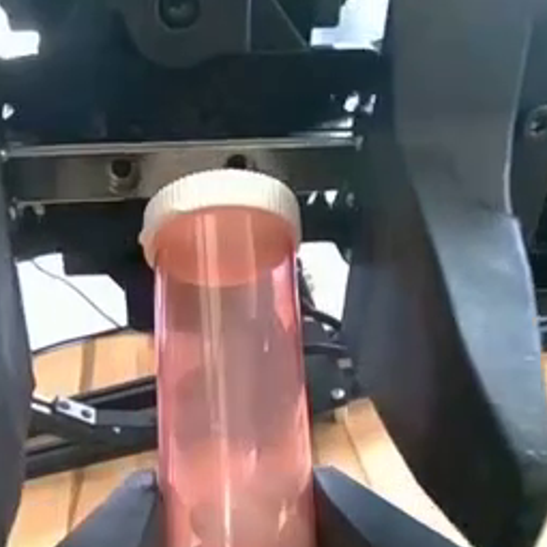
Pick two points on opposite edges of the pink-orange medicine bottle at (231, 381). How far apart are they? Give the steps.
Real size ≈ 2.2 cm
Opposite edges: (156, 386), (304, 378)
Apparent size = sqrt((304 - 156)^2 + (386 - 378)^2) = 148 px
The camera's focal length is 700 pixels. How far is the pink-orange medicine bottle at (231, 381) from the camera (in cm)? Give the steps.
Distance = focal length * real size / apparent size = 700 * 2.2 / 148 = 10.4 cm
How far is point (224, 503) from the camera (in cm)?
9.5
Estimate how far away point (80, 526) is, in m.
0.083
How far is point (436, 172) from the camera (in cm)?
9.2
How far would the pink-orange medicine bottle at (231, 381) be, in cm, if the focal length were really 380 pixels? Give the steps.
Distance = focal length * real size / apparent size = 380 * 2.2 / 148 = 5.6 cm
